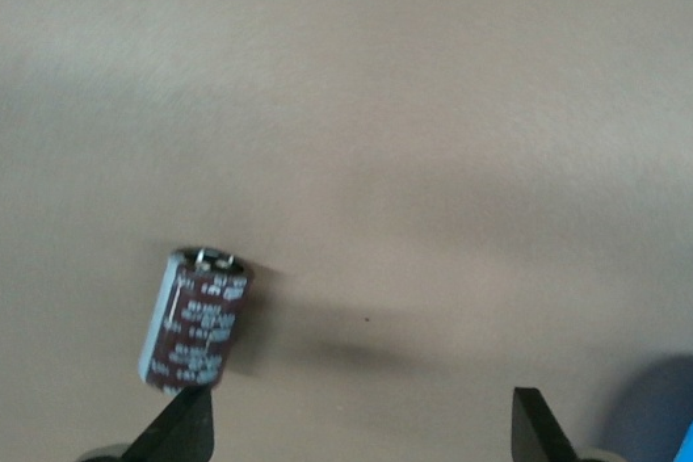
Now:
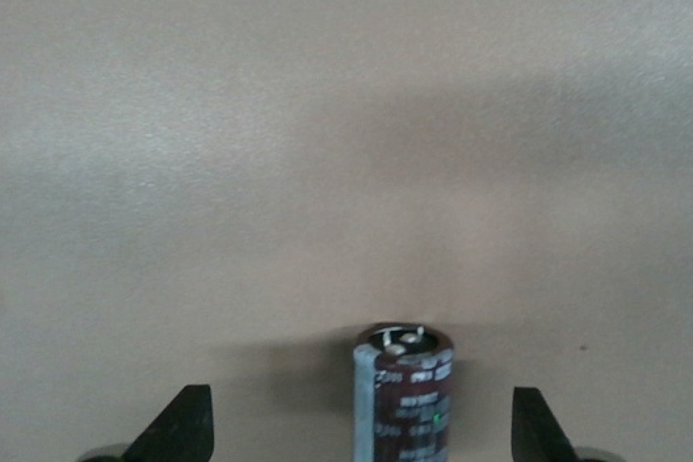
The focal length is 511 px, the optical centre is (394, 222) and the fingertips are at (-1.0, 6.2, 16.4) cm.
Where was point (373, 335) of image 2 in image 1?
[191, 250]
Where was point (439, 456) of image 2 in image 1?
[210, 360]
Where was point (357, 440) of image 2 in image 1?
[149, 328]
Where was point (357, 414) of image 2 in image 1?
[156, 307]
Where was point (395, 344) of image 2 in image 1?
[205, 261]
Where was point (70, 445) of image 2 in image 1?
out of view
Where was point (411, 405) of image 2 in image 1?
[196, 310]
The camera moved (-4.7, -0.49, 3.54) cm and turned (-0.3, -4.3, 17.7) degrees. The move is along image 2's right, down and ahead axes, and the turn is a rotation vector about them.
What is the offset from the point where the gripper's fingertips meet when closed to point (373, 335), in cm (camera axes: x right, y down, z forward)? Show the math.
Match in image 1: (191, 250)
Lens distortion: small
With the camera's turn undone = (191, 250) rotated by (0.3, 4.3, -17.7) degrees = (251, 300)
Disparity in x = 251 − 373 = -122 px
Pixels from centre = 251 − 394 = -143 px
Depth = (focal length × move right − pixels from centre × move ahead) ÷ disparity = (511 × (-4.7) − (-143) × 3.54) ÷ (-122) = (-2401.7 − (-506.22)) ÷ (-122) = -1895.48 ÷ (-122) = 15.5 cm
Right of the camera = (x − centre x) × depth ÷ focal length = (373 − 394) × 15.5 ÷ 511 = -0.6 cm
Down from the camera = (y − centre y) × depth ÷ focal length = (335 − 222) × 15.5 ÷ 511 = 3.4 cm
Offset = (right, down, depth) − fingertips = (-0.6, 3.4, 15.5) − (-1.0, 6.2, 16.4) = (0.4, -2.8, -0.9) cm
Would closing now pinch that exact spot? no
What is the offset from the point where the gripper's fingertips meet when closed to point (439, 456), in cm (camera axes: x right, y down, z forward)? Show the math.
Match in image 1: (210, 360)
Lens distortion: small
With the camera's turn undone = (210, 360) rotated by (0.3, 4.3, -17.7) degrees = (301, 397)
Disparity in x = 301 − 439 = -138 px
Pixels from centre = 301 − 394 = -93 px
Depth = (focal length × move right − pixels from centre × move ahead) ÷ disparity = (511 × (-4.7) − (-93) × 3.54) ÷ (-138) = (-2401.7 − (-329.22)) ÷ (-138) = -2072.48 ÷ (-138) = 15.0 cm
Right of the camera = (x − centre x) × depth ÷ focal length = (439 − 394) × 15.0 ÷ 511 = 1.3 cm
Down from the camera = (y − centre y) × depth ÷ focal length = (456 − 222) × 15.0 ÷ 511 = 6.9 cm
Offset = (right, down, depth) − fingertips = (1.3, 6.9, 15.0) − (-1.0, 6.2, 16.4) = (2.3, 0.7, -1.4) cm
Would closing now pinch that exact spot? maybe
